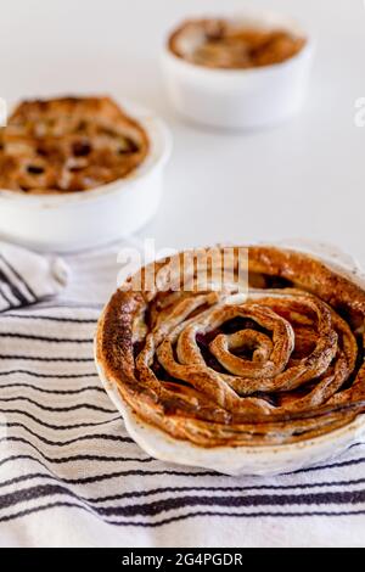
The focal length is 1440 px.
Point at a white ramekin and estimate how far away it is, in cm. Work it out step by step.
Pixel: (241, 84)
Edge pixels: (170, 100), (310, 66)
Span in pixels = sqrt((310 - 170)^2 + (100 - 66)^2) = 144 px
Actual span: about 10.0 cm
Depth = focal length * actual span / span in pixels = 1440 * 10.0 / 144 = 100.0 cm
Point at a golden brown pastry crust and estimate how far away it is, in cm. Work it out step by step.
Pixel: (231, 44)
Edge pixels: (168, 40), (302, 48)
Span in pixels = sqrt((302 - 168)^2 + (48 - 40)^2) = 134 px
Actual span: about 9.6 cm
Depth = focal length * actual span / span in pixels = 1440 * 9.6 / 134 = 103.2 cm
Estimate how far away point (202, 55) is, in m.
1.02
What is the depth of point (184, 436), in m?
0.71
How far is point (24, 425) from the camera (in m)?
0.76
